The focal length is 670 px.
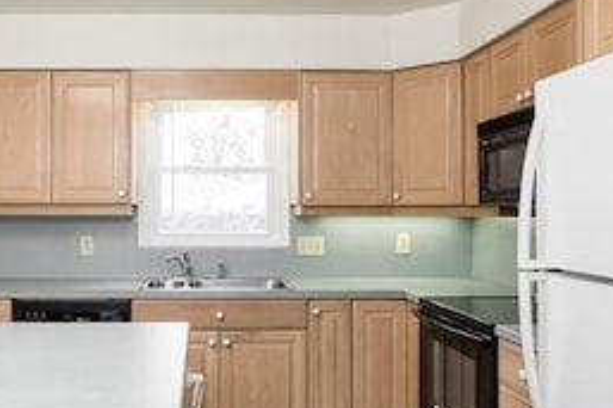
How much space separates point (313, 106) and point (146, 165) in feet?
3.38

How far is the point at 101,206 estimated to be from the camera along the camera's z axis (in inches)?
140

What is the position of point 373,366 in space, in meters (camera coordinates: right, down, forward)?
(0.32, 0.84, 3.46)

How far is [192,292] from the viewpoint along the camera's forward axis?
3.29m

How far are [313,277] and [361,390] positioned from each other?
0.77 meters

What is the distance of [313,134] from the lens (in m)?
3.73

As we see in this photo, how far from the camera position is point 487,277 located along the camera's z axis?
383 centimetres

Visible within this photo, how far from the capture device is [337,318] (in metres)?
3.46

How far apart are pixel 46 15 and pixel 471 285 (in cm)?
273

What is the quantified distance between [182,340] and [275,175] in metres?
2.18

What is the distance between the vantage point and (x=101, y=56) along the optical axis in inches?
142

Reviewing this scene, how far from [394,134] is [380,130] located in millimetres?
82

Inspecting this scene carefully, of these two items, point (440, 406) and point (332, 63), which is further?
point (332, 63)

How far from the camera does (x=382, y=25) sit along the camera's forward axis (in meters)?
3.84

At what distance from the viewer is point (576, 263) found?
5.10ft

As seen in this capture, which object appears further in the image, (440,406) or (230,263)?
(230,263)

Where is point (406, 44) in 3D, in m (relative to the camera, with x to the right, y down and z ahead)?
(0.50, -0.84, 3.80)

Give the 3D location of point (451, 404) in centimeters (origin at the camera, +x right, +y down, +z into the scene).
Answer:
(58, 82, 279)

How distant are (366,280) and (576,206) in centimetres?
241

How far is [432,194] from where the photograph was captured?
145 inches
